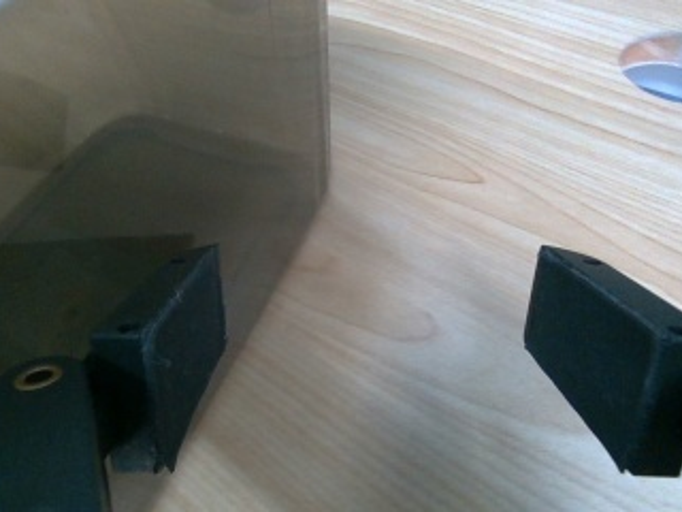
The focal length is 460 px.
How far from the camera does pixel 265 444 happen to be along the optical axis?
13.3 cm

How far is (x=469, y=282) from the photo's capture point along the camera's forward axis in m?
0.155

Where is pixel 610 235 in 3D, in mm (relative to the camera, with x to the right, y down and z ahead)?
(92, -7, 160)

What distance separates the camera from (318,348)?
0.147 meters

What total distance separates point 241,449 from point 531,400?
0.276 ft

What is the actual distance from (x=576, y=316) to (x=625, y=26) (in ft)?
0.657

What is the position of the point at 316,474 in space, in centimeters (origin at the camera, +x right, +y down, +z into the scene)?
(-0.7, 6.0, 12.7)

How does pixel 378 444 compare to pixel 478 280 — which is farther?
pixel 478 280

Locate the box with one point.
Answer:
[90, 161]

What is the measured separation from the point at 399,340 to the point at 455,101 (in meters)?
0.115

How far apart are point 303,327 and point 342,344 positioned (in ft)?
0.046

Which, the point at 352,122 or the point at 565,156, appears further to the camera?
the point at 352,122

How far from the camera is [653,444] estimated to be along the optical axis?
0.237ft

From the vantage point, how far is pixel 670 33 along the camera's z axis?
0.214m

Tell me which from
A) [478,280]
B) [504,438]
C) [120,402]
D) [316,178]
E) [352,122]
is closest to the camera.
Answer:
[120,402]

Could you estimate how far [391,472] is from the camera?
126mm

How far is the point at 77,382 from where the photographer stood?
6.2cm

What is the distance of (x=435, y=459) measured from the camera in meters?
0.127
